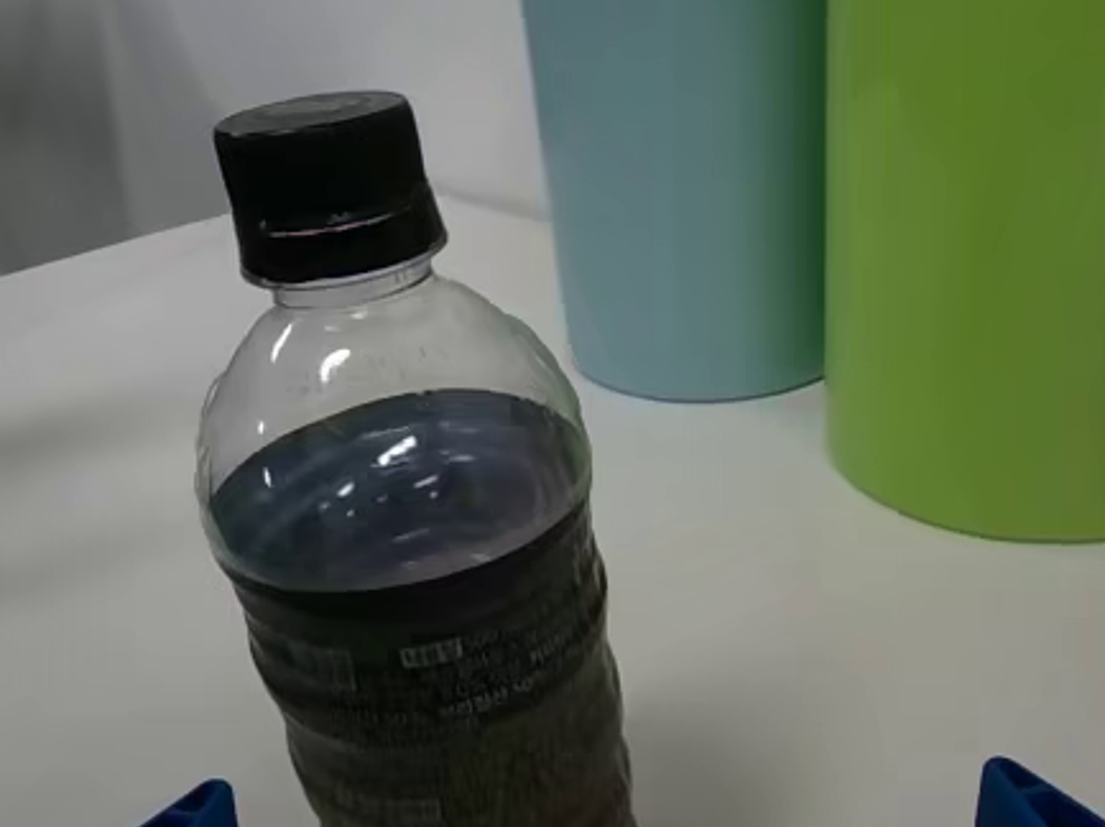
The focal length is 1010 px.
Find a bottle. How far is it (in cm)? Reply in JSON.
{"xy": [401, 516], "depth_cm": 15.4}
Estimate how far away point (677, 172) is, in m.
0.399
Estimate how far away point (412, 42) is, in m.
0.740
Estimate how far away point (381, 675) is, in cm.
16.4
